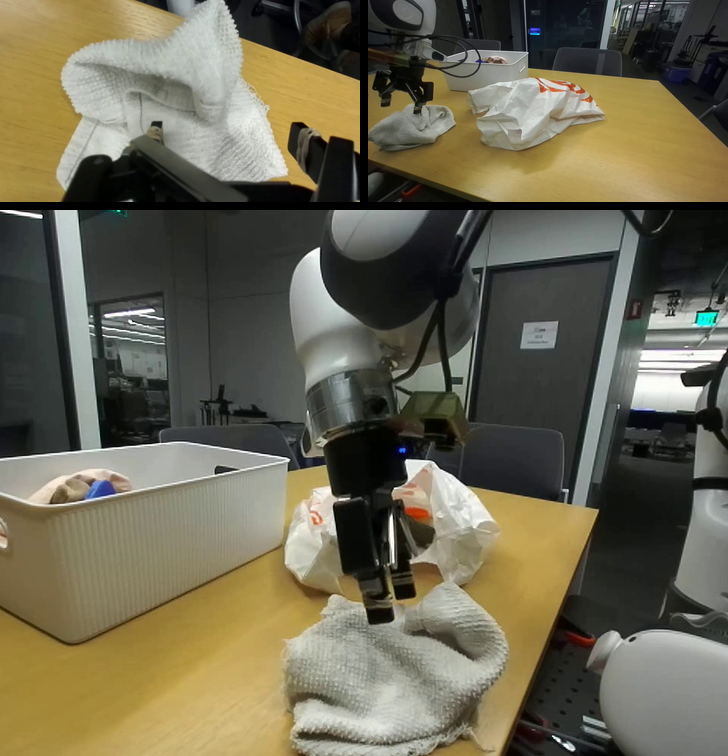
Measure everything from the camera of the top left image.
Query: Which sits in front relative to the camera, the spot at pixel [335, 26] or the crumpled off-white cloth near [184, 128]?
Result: The crumpled off-white cloth near [184, 128]
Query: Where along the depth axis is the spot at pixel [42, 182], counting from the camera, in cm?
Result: Approximately 21.4 centimetres
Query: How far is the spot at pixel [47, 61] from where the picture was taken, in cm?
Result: Approximately 21.8 centimetres
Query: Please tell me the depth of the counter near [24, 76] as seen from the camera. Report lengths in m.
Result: Approximately 0.213 metres
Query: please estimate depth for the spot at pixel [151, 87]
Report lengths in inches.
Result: Approximately 8.1 inches
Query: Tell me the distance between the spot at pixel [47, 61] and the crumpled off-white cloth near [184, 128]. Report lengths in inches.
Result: Approximately 5.5 inches
